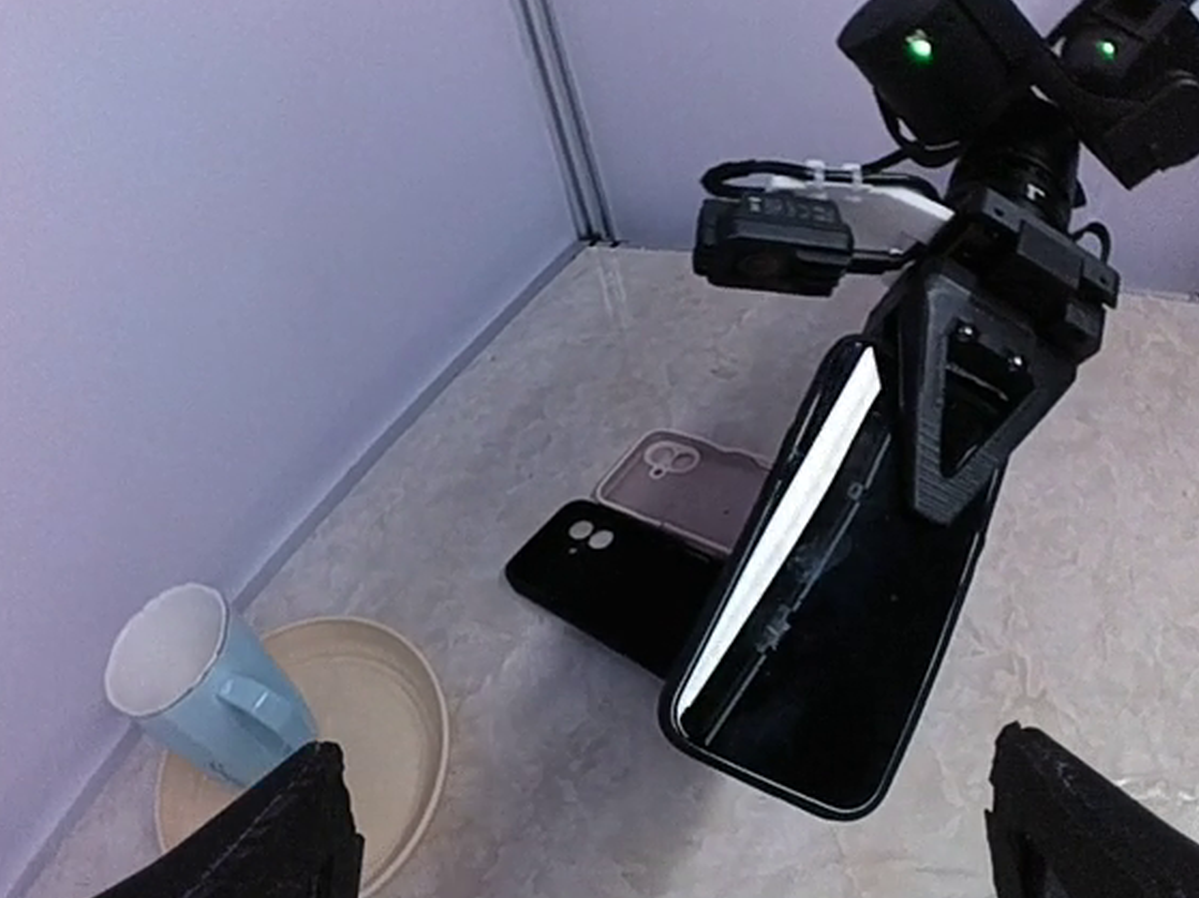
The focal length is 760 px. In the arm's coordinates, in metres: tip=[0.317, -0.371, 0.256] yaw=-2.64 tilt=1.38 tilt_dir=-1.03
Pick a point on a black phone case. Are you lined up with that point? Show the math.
Black phone case: pixel (809, 710)
Going straight down, the gripper lands: below the image
Offset right in the image ≈ 0.022 m
Offset up in the image ≈ 0.067 m
Image right, in the arm's axes = (cos(yaw), sin(yaw)) = (cos(-2.64), sin(-2.64)) = (-0.877, -0.481)
Image up, in the arm's axes = (-sin(yaw), cos(yaw)) = (0.481, -0.877)
Move = offset right × image right + offset up × image up = 0.022 × (-0.877, -0.481) + 0.067 × (0.481, -0.877) = (0.013, -0.069) m
Goal = tip + move = (0.317, -0.371) + (0.013, -0.069) = (0.330, -0.440) m
Distance to move = √(0.013² + (-0.069)²) = 0.070 m
Lined up (within 0.02 m)? 0.070 ≥ 0.02, so no
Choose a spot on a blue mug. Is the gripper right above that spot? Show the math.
Blue mug: pixel (237, 701)
Going straight down, the gripper lands: below the image
Offset right in the image ≈ -0.227 m
Offset up in the image ≈ 0.108 m
Image right, in the arm's axes = (cos(yaw), sin(yaw)) = (cos(-2.64), sin(-2.64)) = (-0.877, -0.481)
Image up, in the arm's axes = (-sin(yaw), cos(yaw)) = (0.481, -0.877)
Move = offset right × image right + offset up × image up = -0.227 × (-0.877, -0.481) + 0.108 × (0.481, -0.877) = (0.251, 0.014) m
Goal = tip + move = (0.317, -0.371) + (0.251, 0.014) = (0.568, -0.357) m
Distance to move = √(0.251² + 0.014²) = 0.251 m
Lined up (within 0.02 m)? 0.251 ≥ 0.02, so no
